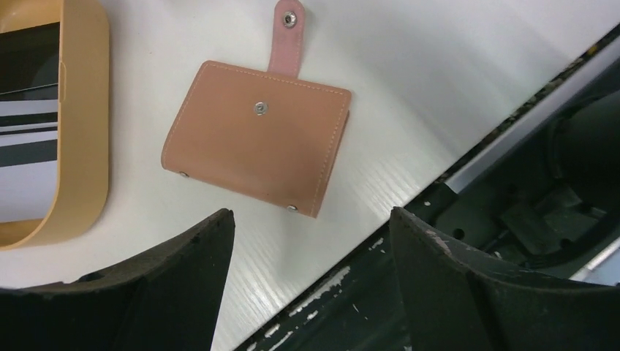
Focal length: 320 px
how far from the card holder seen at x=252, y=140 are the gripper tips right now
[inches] 3
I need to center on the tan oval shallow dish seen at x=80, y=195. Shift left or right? left
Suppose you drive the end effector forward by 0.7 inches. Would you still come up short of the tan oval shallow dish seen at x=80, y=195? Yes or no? yes
